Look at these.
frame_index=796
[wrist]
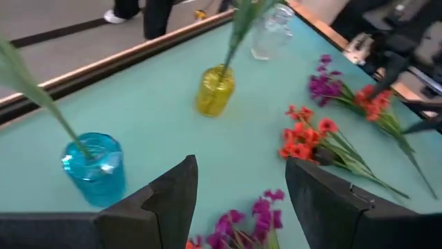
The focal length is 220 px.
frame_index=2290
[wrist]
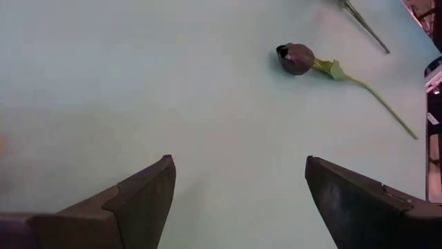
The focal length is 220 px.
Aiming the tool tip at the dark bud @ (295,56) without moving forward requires 71 mm to the right and 43 mm up.
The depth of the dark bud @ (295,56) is 250 mm.
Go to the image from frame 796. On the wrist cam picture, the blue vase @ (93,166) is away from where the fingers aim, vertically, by 56 mm down.
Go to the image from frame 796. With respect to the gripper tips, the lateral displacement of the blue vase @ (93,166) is 138 mm to the left.
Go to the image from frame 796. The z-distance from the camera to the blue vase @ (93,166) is 218 mm.
